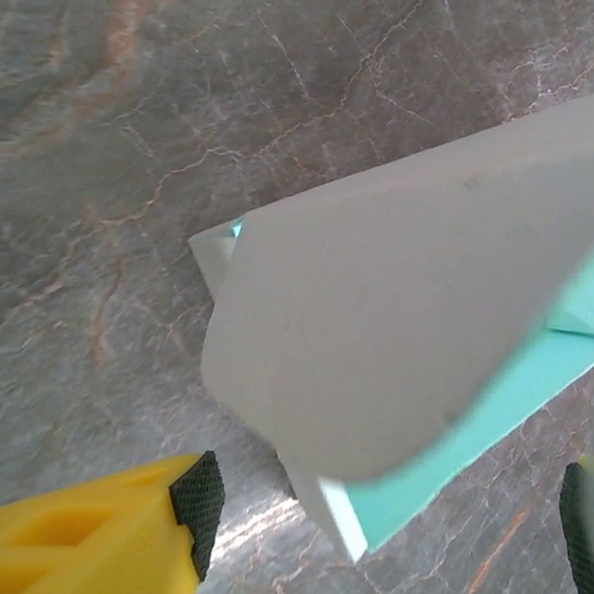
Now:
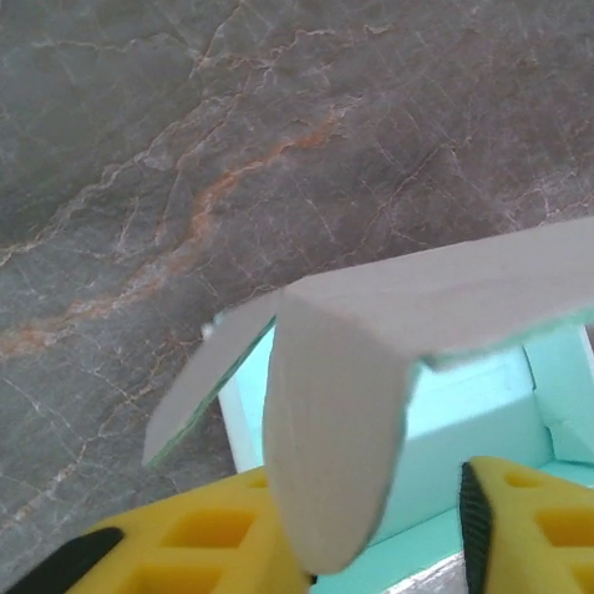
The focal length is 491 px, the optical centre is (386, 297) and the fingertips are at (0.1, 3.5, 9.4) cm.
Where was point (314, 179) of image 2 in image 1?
[280, 7]
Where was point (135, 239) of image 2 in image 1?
[17, 57]
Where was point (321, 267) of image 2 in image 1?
[293, 130]
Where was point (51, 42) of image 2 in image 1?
out of view
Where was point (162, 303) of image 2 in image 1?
[71, 162]
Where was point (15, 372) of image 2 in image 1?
out of view
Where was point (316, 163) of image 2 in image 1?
out of view
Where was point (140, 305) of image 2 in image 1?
[36, 163]
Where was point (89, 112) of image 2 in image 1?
out of view
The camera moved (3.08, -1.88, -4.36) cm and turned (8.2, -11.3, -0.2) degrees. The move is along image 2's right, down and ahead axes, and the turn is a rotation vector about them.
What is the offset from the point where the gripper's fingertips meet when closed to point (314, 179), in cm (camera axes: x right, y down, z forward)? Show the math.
Match in image 1: (280, 7)
Lens distortion: small
Without the rotation = (280, 7) rotated by (-8.2, 11.3, 0.2) degrees = (383, 100)
Disparity in y = 100 − 179 = -79 px
Pixels from centre = 100 − 297 = -197 px
Depth = (focal length × move down − pixels from centre × move ahead) / disparity = (491 × (-1.88) − (-197) × (-4.36)) / (-79) = (-923.08 − 858.92) / (-79) = -1782 / (-79) = 22.6 cm
Right of the camera = (x − centre x) × depth / focal length = (314 − 386) × 22.6 / 491 = -3.3 cm
Down from the camera = (y − centre y) × depth / focal length = (179 − 297) × 22.6 / 491 = -5.4 cm
Offset = (right, down, depth) − fingertips = (-3.3, -5.4, 22.6) − (0.1, 3.5, 9.4) = (-3.4, -8.9, 13.2) cm
Between the fingers? no
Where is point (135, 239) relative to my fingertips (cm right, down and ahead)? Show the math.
Match in image 1: (17, 57)
Lens distortion: small
Without the rotation = (17, 57) rotated by (-8.2, 11.3, 0.2) degrees = (165, 159)
Disparity in y = 159 − 239 = -80 px
Pixels from centre = 159 − 297 = -138 px
Depth = (focal length × move down − pixels from centre × move ahead) / disparity = (491 × (-1.88) − (-138) × (-4.36)) / (-80) = (-923.08 − 601.68) / (-80) = -1524.76 / (-80) = 19.1 cm
Right of the camera = (x − centre x) × depth / focal length = (135 − 386) × 19.1 / 491 = -9.8 cm
Down from the camera = (y − centre y) × depth / focal length = (239 − 297) × 19.1 / 491 = -2.3 cm
Offset = (right, down, depth) − fingertips = (-9.8, -2.3, 19.1) − (0.1, 3.5, 9.4) = (-9.9, -5.8, 9.7) cm
Between the fingers? no
